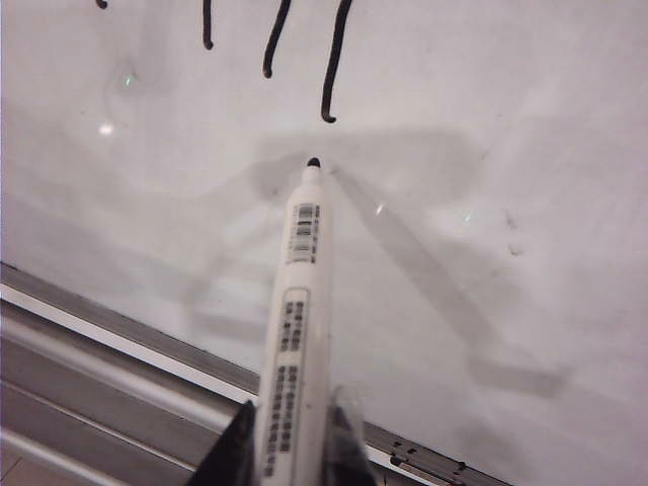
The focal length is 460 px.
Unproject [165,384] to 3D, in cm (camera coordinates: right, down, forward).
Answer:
(-10.2, 8.9, 28.8)

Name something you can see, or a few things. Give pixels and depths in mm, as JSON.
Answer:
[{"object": "uncapped marker", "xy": [299, 324], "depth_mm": 110}, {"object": "whiteboard", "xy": [486, 203], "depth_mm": 172}]

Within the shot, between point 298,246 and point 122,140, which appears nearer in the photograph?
point 298,246

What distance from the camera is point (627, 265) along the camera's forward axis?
17.1cm

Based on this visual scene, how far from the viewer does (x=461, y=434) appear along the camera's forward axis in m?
0.259

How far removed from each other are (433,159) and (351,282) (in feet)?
0.239

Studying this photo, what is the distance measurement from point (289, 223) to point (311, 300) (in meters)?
0.033

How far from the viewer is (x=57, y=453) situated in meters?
0.245

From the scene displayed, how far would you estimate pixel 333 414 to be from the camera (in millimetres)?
97

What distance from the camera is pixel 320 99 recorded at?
16.5cm

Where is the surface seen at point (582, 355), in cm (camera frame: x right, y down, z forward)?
(11.1, 5.0, 20.2)

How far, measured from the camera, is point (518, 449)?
252 millimetres

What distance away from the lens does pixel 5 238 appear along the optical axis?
265 millimetres

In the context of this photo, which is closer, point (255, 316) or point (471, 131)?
point (471, 131)

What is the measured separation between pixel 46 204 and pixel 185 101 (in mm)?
112

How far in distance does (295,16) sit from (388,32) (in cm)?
3.1

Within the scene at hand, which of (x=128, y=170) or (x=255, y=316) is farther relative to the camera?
(x=255, y=316)

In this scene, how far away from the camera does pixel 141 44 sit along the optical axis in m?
0.172
